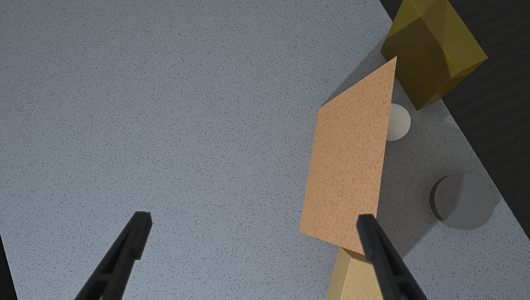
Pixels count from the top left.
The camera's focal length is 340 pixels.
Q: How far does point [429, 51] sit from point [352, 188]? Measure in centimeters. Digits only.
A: 14.5
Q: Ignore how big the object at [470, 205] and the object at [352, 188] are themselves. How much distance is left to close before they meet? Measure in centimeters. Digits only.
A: 8.0
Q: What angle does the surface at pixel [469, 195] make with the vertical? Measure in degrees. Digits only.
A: 90
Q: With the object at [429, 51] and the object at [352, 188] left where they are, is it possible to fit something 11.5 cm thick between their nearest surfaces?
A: no
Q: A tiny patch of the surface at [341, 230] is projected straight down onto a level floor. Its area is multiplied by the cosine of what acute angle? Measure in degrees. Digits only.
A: 71
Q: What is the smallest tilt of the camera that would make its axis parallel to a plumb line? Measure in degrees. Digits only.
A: 13
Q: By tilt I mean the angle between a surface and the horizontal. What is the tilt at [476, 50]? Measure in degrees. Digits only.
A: 0
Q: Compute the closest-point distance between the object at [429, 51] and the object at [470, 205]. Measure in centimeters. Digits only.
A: 7.7
